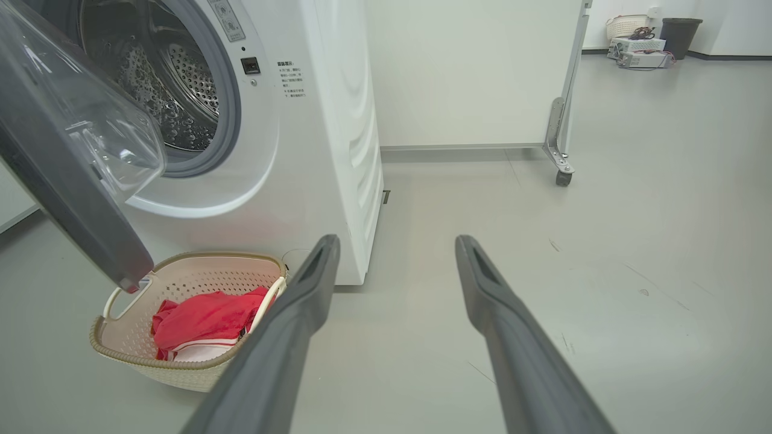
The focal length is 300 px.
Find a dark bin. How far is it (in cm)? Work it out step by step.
Location: (681, 29)
Endpoints: (661, 26), (692, 41)
Size in the image = √((692 − 661)² + (41 − 26)²) = 34 px
True size ≈ 26.4 cm
Depth = focal length × true size ÷ size in the image = 300 × 26.4 ÷ 34 = 232.9 cm
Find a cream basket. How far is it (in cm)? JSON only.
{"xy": [181, 371], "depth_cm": 44.8}
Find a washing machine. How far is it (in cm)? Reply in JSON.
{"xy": [313, 149], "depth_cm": 46.5}
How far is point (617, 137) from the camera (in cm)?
114.2
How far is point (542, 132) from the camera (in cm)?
99.2
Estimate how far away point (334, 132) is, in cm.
46.6
